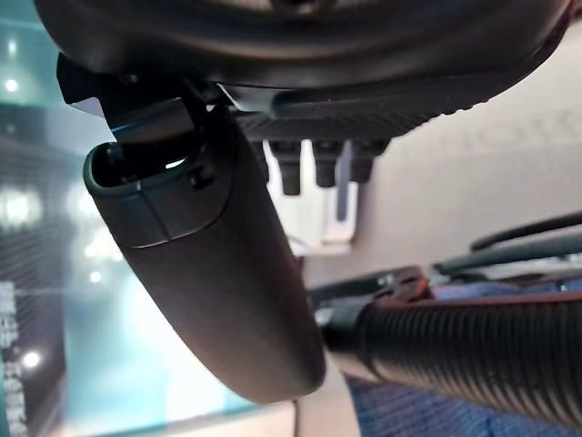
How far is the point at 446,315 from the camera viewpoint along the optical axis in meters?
0.10

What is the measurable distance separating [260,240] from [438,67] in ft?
0.17

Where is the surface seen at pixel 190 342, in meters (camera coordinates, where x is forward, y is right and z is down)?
(0.075, -0.027, 0.032)

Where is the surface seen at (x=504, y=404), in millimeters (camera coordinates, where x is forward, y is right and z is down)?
(83, 66, 55)

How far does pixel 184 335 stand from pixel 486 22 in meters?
0.09

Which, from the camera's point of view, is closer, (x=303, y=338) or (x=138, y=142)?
(x=138, y=142)

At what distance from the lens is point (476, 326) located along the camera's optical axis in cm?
9.0

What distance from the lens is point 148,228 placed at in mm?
58

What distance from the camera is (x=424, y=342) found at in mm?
103

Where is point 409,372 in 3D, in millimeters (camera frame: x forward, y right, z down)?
(107, 46, 57)

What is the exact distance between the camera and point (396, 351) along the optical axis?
11.4cm

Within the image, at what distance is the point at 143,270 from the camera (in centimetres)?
6.2

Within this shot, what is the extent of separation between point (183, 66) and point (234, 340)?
0.216 ft

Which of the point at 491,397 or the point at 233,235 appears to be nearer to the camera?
the point at 233,235

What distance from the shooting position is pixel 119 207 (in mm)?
56

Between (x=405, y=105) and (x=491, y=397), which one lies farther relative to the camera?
(x=491, y=397)

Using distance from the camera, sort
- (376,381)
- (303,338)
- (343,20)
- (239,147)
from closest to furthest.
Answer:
1. (343,20)
2. (239,147)
3. (303,338)
4. (376,381)

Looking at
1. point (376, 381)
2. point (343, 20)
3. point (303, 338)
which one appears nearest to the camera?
point (343, 20)

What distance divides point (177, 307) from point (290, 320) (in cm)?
3.2

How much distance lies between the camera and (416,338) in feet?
0.35

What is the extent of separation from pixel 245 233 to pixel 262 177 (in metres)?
0.02

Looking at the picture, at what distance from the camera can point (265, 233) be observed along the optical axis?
71 millimetres

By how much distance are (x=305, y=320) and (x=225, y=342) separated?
2.5cm
